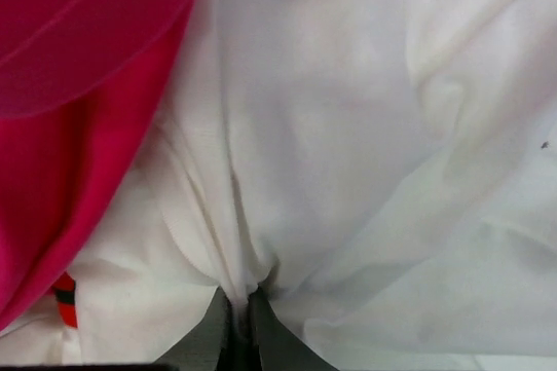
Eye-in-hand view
Guess how far the white cloth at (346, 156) is from the lens. Measure in metres. Answer: ~0.120 m
How far across, left or right, is the white cloth from the jaws (metres)? Answer: right 0.031 m
